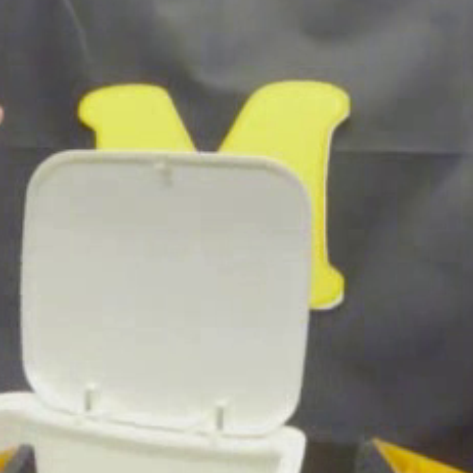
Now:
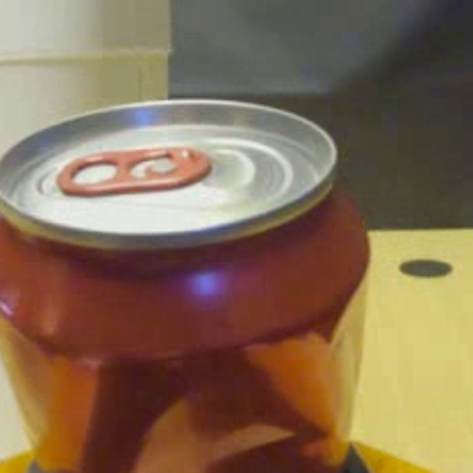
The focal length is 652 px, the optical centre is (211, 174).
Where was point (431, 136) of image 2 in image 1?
out of view
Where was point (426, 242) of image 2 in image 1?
out of view
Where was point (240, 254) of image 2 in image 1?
moved
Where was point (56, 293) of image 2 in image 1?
moved
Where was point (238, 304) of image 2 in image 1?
out of view
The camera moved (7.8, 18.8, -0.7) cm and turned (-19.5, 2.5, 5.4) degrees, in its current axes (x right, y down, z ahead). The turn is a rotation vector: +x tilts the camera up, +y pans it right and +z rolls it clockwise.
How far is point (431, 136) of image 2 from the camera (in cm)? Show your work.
Match in image 1: out of view, so can't triangulate
Depth by eye ≈ 73.5 cm
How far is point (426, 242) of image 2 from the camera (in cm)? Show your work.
Match in image 1: out of view, so can't triangulate
Depth by eye ≈ 71.4 cm
